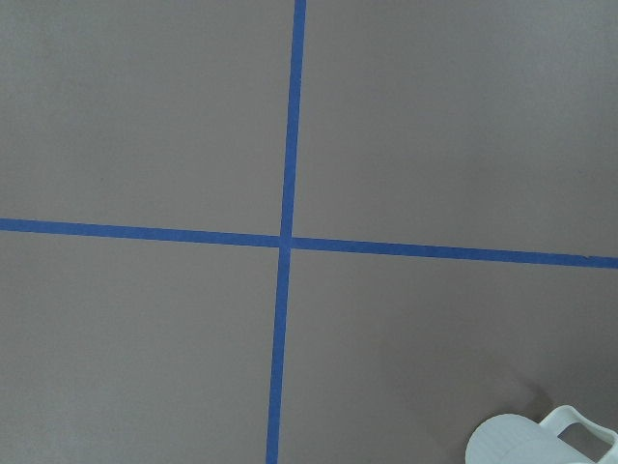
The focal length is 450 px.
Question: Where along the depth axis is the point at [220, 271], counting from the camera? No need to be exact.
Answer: 38 centimeters

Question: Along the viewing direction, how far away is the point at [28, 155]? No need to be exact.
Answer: 37 centimeters

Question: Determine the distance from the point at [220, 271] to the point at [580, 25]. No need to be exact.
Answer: 38 centimeters

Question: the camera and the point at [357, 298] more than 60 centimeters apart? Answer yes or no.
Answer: no

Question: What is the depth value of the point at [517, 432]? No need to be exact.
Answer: 36 centimeters

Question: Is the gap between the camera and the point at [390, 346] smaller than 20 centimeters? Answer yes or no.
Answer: no

